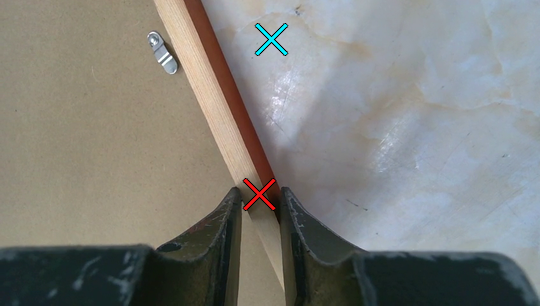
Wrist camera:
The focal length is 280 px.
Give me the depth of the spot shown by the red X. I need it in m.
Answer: 0.137 m
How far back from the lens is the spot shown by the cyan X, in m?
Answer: 0.131 m
